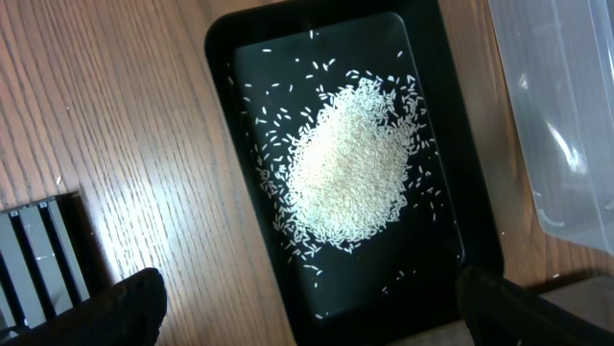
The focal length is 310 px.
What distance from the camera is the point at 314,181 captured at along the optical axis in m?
0.273

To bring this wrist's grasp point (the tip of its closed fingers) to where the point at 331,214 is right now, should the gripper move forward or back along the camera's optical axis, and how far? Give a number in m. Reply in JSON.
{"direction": "forward", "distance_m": 0.181}

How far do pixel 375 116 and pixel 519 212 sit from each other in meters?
0.178

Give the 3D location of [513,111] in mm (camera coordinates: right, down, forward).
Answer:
(199, -61, 302)

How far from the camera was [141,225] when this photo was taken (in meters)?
0.256

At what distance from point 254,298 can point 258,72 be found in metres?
0.195

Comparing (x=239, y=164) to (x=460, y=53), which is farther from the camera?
(x=460, y=53)

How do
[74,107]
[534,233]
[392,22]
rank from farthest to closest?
[534,233] → [392,22] → [74,107]

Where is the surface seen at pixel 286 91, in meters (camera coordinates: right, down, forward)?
(-0.020, -0.070, 0.267)

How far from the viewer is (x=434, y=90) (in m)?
0.277

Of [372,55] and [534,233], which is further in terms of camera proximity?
[534,233]

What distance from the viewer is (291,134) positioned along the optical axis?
0.269 meters

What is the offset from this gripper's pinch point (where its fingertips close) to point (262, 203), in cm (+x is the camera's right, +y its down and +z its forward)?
(-4.0, -0.8, 17.1)

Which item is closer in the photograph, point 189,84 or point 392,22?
point 189,84

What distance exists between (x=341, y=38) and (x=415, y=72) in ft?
0.247

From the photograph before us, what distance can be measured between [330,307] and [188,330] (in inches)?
4.89

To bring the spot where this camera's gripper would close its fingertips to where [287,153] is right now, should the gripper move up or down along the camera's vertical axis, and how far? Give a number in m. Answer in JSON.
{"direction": "up", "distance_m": 0.051}

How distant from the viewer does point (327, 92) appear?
0.894ft

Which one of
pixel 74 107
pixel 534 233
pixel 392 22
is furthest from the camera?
pixel 534 233

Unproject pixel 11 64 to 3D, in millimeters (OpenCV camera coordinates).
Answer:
(-230, -84, 239)

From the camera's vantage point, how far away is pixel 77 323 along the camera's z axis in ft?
0.202

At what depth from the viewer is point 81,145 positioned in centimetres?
24.7

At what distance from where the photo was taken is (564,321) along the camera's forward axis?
0.201 ft

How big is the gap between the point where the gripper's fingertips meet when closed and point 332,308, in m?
0.205

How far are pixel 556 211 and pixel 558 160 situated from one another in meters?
0.053

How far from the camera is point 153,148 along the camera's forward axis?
0.838 ft

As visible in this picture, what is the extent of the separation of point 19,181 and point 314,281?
25.0cm
